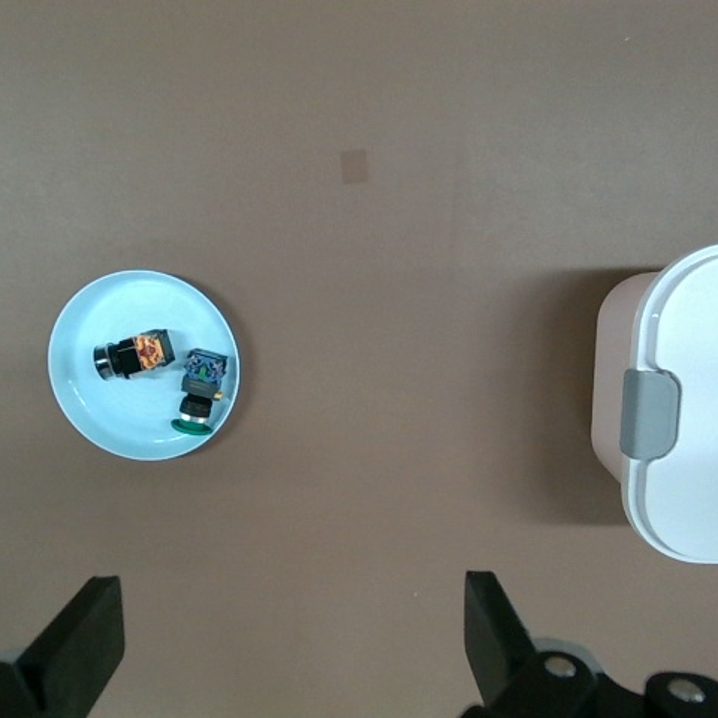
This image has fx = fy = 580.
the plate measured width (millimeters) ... 185
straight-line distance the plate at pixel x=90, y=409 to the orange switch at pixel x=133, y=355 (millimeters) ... 87
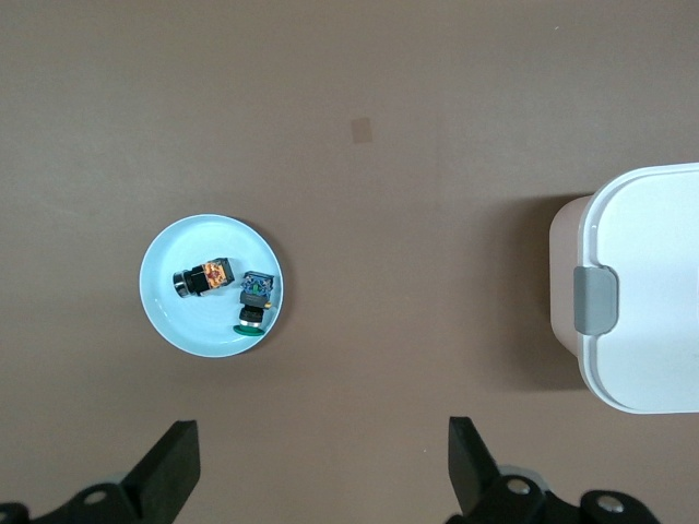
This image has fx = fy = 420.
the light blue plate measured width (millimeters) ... 185
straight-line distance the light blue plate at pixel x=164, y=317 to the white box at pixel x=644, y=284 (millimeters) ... 548
